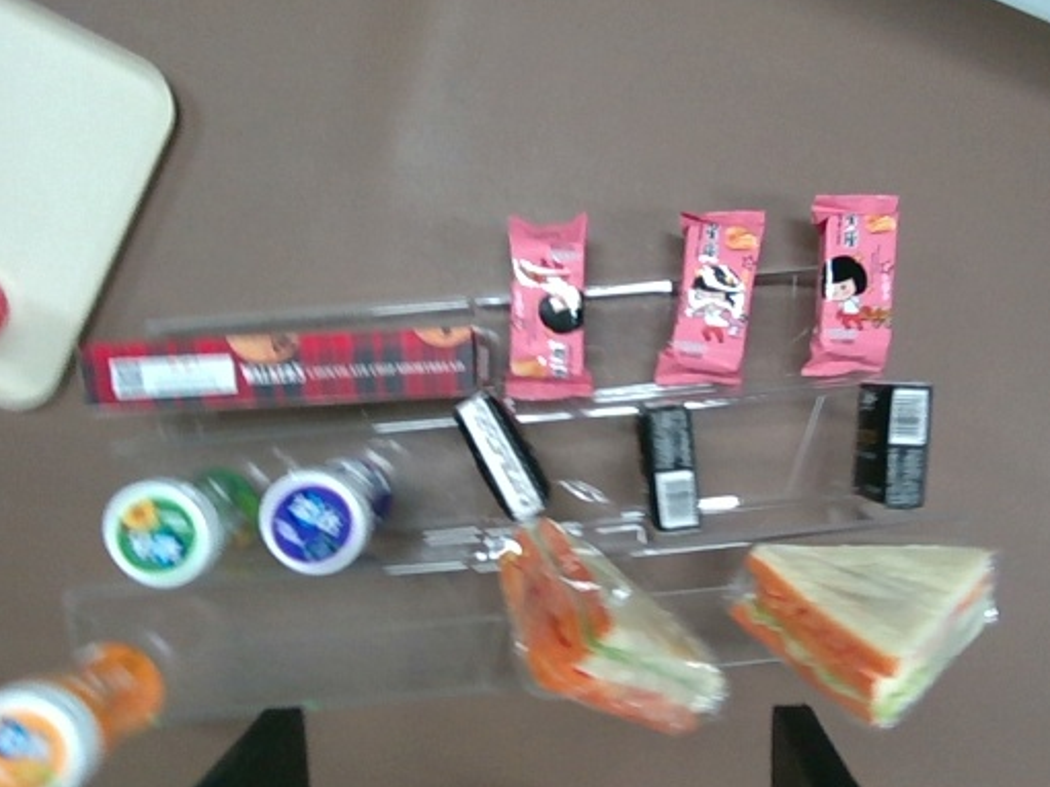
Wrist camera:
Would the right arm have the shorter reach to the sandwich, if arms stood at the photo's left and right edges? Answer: yes
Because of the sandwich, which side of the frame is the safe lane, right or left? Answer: left
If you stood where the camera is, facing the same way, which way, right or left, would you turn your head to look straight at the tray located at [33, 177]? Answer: left
